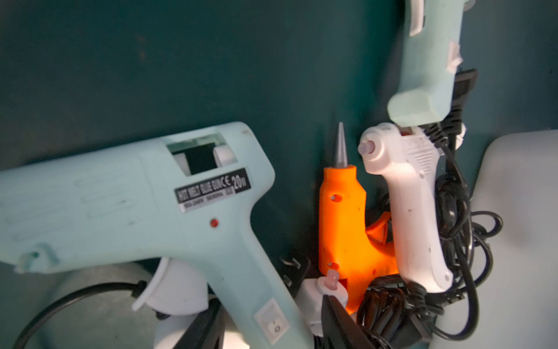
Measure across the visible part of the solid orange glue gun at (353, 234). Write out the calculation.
Real span ≈ 11.0 cm
Edge pixels: (339, 125), (362, 299)
Span in pixels = sqrt((362 - 339)^2 + (299 - 125)^2) = 176 px
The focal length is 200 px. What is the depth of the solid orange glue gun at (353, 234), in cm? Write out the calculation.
Distance from the camera = focal length * real span / span in pixels = 200 * 11.0 / 176 = 12.5 cm
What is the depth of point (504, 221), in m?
0.205
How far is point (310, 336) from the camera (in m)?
0.089
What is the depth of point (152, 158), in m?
0.070
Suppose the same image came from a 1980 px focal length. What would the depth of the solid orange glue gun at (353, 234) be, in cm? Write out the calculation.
Distance from the camera = focal length * real span / span in pixels = 1980 * 11.0 / 176 = 123.8 cm
